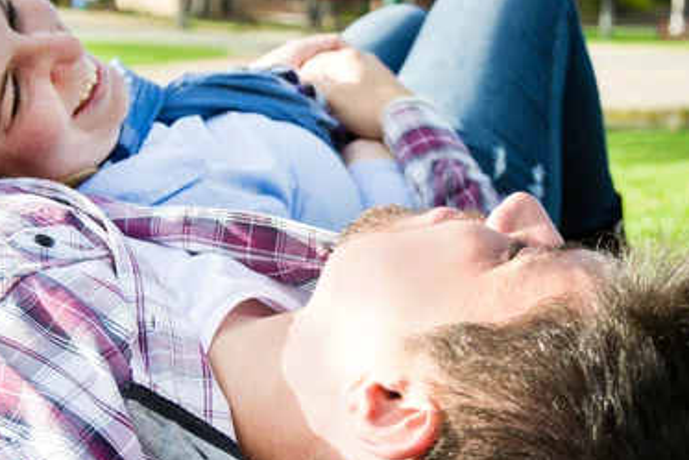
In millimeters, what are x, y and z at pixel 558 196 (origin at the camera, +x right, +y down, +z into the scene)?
(669, -104, 3380)

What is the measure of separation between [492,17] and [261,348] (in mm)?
2012

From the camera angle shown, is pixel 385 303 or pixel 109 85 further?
pixel 109 85

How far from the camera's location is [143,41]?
2576cm

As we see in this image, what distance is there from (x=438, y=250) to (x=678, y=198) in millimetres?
5294

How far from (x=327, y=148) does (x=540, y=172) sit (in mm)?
745

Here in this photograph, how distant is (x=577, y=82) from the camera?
3630 millimetres

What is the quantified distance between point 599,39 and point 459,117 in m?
34.3

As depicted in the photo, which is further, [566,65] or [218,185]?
[566,65]

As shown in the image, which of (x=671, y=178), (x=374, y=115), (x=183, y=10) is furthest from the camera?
(x=183, y=10)

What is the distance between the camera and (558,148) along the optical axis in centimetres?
345

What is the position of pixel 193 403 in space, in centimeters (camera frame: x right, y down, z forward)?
(-25, 29, 179)

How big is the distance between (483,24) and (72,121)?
152 cm

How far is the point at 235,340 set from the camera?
1.93 meters

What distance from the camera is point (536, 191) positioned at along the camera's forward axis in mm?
3251

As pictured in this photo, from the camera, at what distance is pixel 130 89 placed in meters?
3.02

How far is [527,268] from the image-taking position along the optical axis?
5.41 feet

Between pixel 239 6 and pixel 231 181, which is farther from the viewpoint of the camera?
pixel 239 6

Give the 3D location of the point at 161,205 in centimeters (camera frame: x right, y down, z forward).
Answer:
(-41, -5, 245)

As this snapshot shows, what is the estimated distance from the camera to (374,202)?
9.35 ft

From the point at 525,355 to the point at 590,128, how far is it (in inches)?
89.2

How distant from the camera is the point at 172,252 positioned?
223 cm

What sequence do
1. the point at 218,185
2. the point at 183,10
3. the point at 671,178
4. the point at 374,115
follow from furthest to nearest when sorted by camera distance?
the point at 183,10, the point at 671,178, the point at 374,115, the point at 218,185
